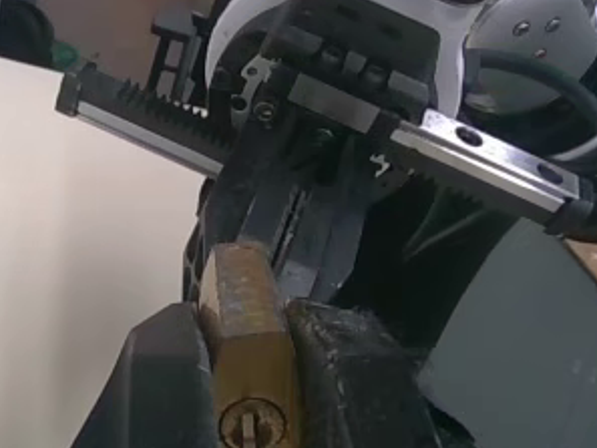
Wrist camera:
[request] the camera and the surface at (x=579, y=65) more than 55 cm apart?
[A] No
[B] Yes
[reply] A
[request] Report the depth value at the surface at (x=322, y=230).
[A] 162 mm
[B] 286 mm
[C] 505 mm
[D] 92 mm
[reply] A
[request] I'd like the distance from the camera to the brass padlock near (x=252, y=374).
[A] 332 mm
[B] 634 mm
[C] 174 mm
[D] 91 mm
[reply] D
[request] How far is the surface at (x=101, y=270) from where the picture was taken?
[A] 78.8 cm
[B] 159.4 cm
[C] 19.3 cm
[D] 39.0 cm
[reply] D
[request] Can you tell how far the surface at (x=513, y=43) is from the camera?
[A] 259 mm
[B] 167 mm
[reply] A
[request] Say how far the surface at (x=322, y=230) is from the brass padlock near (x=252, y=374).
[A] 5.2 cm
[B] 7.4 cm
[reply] B
